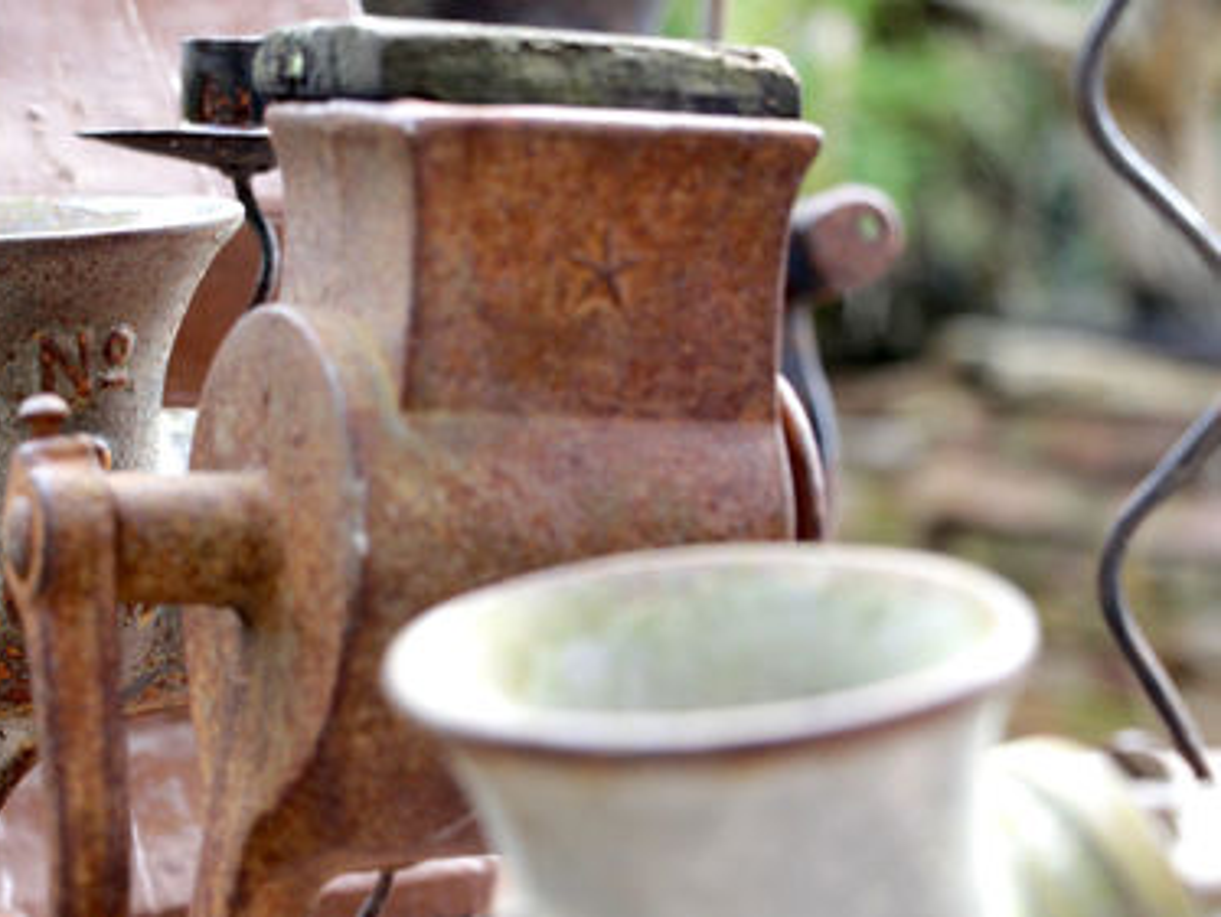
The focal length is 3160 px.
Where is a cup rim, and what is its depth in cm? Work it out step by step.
Location: (723, 722)
Endpoints: (390, 690), (1036, 637)
Apparent size = sqrt((1036 - 390)^2 + (690 - 637)^2) = 648 px
Actual size ≈ 8.9 cm
Depth = focal length * actual size / apparent size = 3160 * 8.9 / 648 = 43.4 cm
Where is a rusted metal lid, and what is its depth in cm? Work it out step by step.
Location: (523, 70)
Endpoints: (262, 57), (798, 83)
Apparent size = sqrt((798 - 262)^2 + (83 - 57)^2) = 537 px
Actual size ≈ 9.3 cm
Depth = focal length * actual size / apparent size = 3160 * 9.3 / 537 = 54.7 cm
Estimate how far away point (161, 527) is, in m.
0.535
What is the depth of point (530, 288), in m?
0.544
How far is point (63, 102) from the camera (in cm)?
80.2
